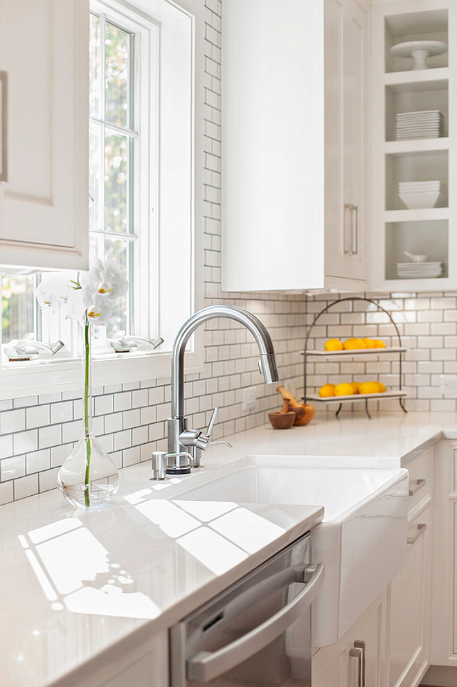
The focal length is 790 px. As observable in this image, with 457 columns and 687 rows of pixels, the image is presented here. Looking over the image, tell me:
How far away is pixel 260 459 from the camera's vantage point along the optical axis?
2514 mm

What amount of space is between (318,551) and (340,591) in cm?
11

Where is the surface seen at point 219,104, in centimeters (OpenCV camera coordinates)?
(-3, -91, 301)

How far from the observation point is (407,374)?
384 centimetres

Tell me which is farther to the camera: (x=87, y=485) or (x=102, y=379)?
(x=102, y=379)

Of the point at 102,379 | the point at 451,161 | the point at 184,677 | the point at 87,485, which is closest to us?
the point at 184,677

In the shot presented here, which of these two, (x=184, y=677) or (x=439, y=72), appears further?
(x=439, y=72)

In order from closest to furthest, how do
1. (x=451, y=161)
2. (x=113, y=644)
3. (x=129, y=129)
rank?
(x=113, y=644), (x=129, y=129), (x=451, y=161)

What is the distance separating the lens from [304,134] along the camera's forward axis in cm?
292

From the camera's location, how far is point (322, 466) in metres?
2.47

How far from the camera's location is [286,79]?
2930mm

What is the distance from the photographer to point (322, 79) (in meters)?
2.89

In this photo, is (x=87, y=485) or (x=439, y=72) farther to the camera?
(x=439, y=72)

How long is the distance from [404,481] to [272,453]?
1.52ft

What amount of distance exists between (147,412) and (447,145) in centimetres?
187

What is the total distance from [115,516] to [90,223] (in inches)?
45.1

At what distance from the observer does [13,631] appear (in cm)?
103

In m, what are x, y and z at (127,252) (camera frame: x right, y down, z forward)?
(-0.35, -0.31, 2.71)

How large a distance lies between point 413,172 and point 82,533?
2576mm

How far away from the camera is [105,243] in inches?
102

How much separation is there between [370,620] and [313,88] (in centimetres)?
185

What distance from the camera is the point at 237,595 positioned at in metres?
1.31

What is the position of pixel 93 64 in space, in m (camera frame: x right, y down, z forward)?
(-0.43, -0.89, 2.53)
